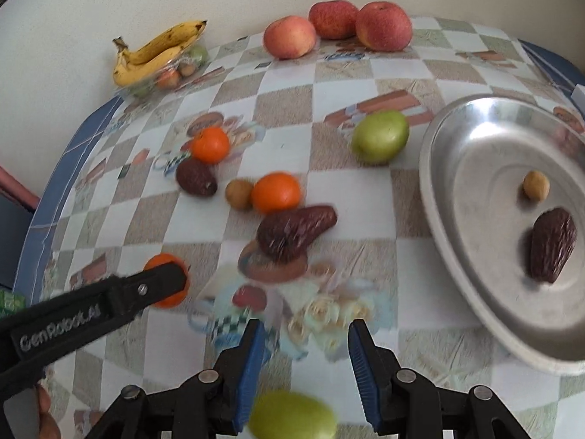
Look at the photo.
[request] Sweeping your gaze down the frame from its upper edge, which would you notice first, the dark wrinkled fruit at (x=284, y=236) or the green fruit at (x=381, y=135)?
[reply] the green fruit
[request] Tapping the green fruit at (x=381, y=135) on its left edge sends it which way, away from the centre or toward the centre of the image?
[reply] away from the centre
[request] Starting a slow upward pan at the bottom of the picture, which would a viewer see before the other: the dark wrinkled fruit at (x=284, y=236) or the green fruit at (x=381, y=135)?
[reply] the dark wrinkled fruit
[request] If the camera had to face the green fruit at (x=381, y=135) squarely, which way would it rotate, left or right?
[reply] right
